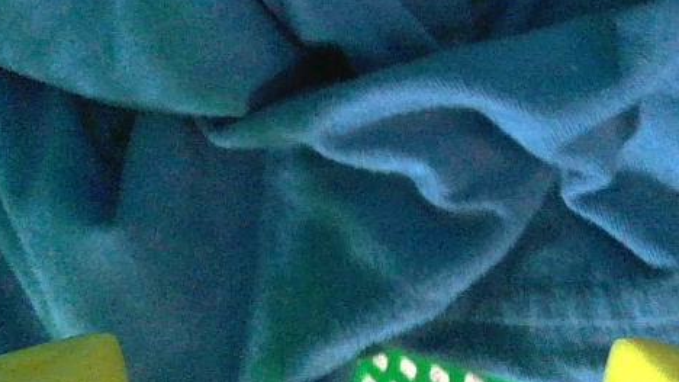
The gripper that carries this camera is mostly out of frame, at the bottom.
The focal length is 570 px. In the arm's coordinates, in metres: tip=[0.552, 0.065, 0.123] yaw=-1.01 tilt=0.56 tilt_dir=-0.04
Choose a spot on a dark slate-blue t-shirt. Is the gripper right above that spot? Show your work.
Dark slate-blue t-shirt: pixel (325, 100)
Going straight down, the gripper lands at: (341, 340)
Error right in the picture ≈ -0.004 m
Error up in the picture ≈ 0.044 m
Picture right, in the arm's axes = (cos(yaw), sin(yaw)) = (cos(-1.01), sin(-1.01)) = (0.532, -0.847)
Picture up, in the arm's axes = (-sin(yaw), cos(yaw)) = (0.847, 0.532)
Move = error right × picture right + error up × picture up = -0.004 × (0.532, -0.847) + 0.044 × (0.847, 0.532) = (0.035, 0.027) m
Target = tip + move = (0.552, 0.065) + (0.035, 0.027) = (0.587, 0.092) m
Distance to move = √(0.035² + 0.027²) = 0.044 m
Lined up (within 0.02 m)? 0.044 ≥ 0.02, so no
